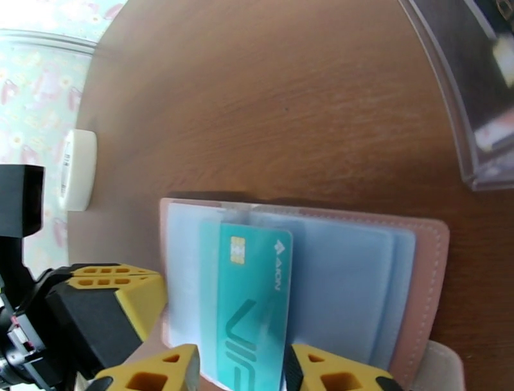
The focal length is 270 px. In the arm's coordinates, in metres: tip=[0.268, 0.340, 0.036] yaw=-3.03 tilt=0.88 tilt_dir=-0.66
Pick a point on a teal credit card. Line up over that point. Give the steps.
Teal credit card: at (254, 254)
Going straight down, the gripper lands at: (287, 334)
Offset right in the picture ≈ -0.016 m
Offset up in the picture ≈ 0.033 m
Picture right, in the arm's axes = (cos(yaw), sin(yaw)) = (cos(-3.03), sin(-3.03)) = (-0.994, -0.111)
Picture up, in the arm's axes = (-sin(yaw), cos(yaw)) = (0.111, -0.994)
Move = offset right * picture right + offset up * picture up = -0.016 * (-0.994, -0.111) + 0.033 * (0.111, -0.994) = (0.020, -0.031) m
New position = tip + move = (0.268, 0.340) + (0.020, -0.031) = (0.288, 0.309) m
Length of the move = sqrt(0.020^2 + (-0.031)^2) = 0.037 m
Lined up to begin with (within 0.02 m)? 0.037 >= 0.02, so no
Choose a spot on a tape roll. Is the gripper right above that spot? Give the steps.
Tape roll: at (79, 155)
Going straight down, the gripper lands at: (287, 334)
Offset right in the picture ≈ -0.280 m
Offset up in the picture ≈ 0.138 m
Picture right, in the arm's axes = (cos(yaw), sin(yaw)) = (cos(-3.03), sin(-3.03)) = (-0.994, -0.111)
Picture up, in the arm's axes = (-sin(yaw), cos(yaw)) = (0.111, -0.994)
Move = offset right * picture right + offset up * picture up = -0.280 * (-0.994, -0.111) + 0.138 * (0.111, -0.994) = (0.294, -0.106) m
New position = tip + move = (0.268, 0.340) + (0.294, -0.106) = (0.562, 0.234) m
Length of the move = sqrt(0.294^2 + (-0.106)^2) = 0.313 m
Lined up (within 0.02 m)? 0.313 >= 0.02, so no
